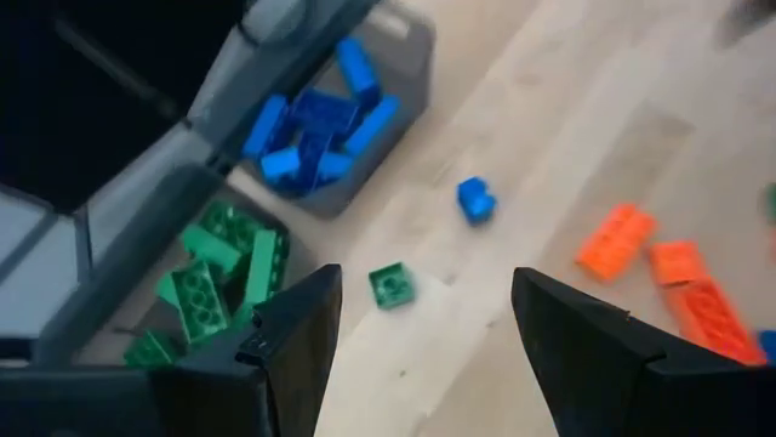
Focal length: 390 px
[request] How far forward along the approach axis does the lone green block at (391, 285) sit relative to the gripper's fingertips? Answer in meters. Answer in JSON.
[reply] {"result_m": 0.211}
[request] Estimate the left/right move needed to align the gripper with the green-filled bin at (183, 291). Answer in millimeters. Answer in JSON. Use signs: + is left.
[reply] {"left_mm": 186}
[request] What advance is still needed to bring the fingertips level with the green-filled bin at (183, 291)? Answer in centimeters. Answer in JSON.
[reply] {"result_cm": 19.3}
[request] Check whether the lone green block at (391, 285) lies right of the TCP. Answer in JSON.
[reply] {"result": false}
